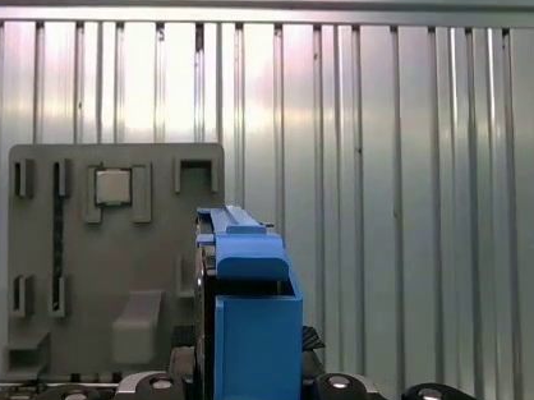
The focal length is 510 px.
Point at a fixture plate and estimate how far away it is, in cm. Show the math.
Location: (116, 262)
Edges: (114, 145), (114, 376)
Size in pixels = 376 − 145 = 231 px
Physical size ≈ 22.0 cm
Depth = focal length × physical size ÷ size in pixels = 510 × 22.0 ÷ 231 = 48.6 cm
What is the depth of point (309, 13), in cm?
51.7
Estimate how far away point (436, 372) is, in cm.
50.0
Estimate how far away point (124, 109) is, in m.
0.505
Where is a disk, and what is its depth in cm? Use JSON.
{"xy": [249, 327], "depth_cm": 11.4}
